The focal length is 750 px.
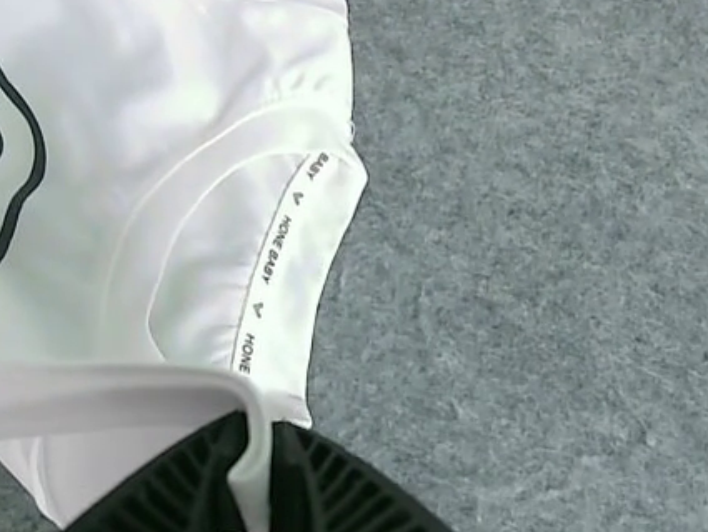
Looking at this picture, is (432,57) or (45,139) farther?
(432,57)

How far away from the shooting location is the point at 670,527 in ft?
0.88

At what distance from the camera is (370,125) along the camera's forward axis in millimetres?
306

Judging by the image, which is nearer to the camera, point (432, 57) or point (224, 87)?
point (224, 87)

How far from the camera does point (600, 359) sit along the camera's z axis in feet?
0.94

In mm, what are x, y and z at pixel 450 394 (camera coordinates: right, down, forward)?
(34, 46, 270)

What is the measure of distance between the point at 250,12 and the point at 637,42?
18.1cm

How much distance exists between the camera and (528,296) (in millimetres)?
290

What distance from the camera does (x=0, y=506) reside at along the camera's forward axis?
0.758 feet

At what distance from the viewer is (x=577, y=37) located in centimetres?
33.7

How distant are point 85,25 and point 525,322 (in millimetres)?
185

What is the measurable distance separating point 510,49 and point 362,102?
0.234 ft

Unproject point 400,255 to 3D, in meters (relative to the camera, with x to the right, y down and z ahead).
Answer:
(0.018, -0.004, 0.286)

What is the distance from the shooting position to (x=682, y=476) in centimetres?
27.6

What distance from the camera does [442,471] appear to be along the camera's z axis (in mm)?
260

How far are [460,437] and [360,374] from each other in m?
0.04
